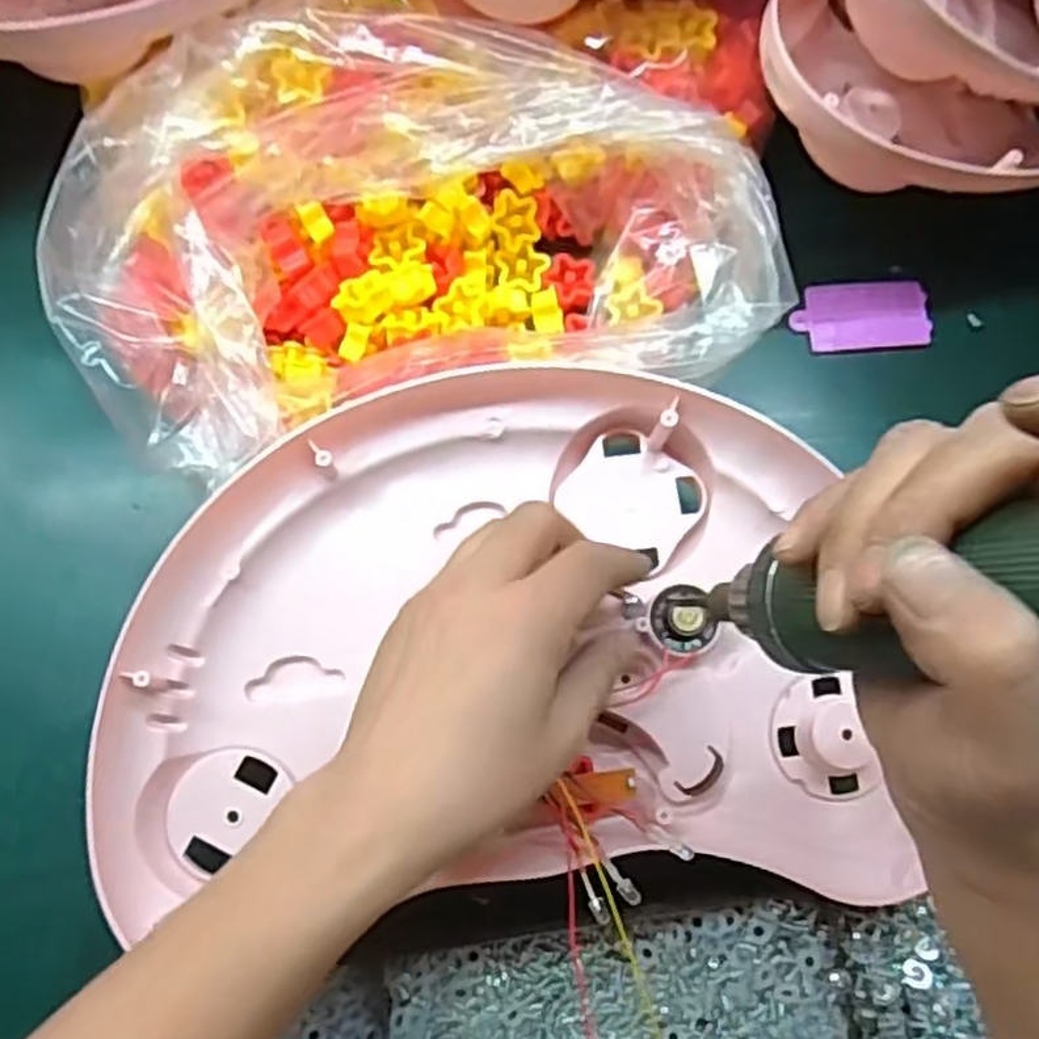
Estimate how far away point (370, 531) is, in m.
0.341
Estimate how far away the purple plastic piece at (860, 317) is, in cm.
43.9
